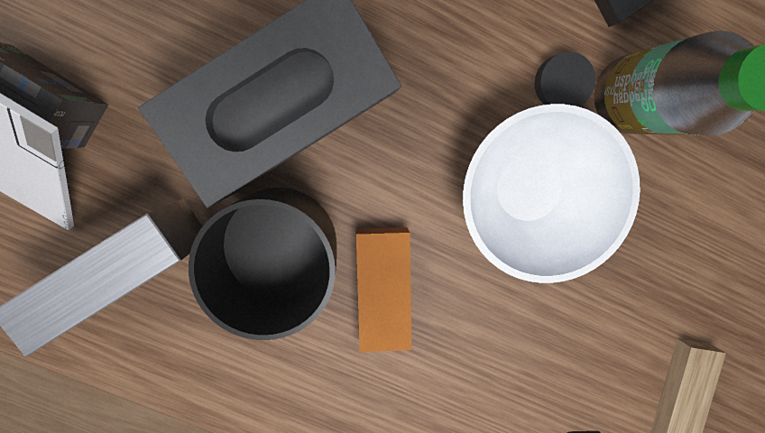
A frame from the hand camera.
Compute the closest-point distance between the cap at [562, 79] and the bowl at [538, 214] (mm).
15
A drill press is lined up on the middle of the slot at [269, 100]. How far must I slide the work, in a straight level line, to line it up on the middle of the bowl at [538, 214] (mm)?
175
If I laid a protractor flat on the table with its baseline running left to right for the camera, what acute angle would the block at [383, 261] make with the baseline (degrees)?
89
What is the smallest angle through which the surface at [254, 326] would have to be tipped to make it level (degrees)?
90
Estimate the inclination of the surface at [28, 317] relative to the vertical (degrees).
90
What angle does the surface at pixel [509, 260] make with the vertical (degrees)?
24
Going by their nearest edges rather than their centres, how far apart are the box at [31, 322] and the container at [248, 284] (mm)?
7
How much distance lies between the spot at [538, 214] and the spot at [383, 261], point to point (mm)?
113
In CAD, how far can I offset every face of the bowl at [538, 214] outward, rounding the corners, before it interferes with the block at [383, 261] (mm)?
40
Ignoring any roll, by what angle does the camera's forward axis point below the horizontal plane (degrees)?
80
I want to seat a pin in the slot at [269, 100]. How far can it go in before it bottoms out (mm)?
15
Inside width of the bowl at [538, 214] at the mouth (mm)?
101
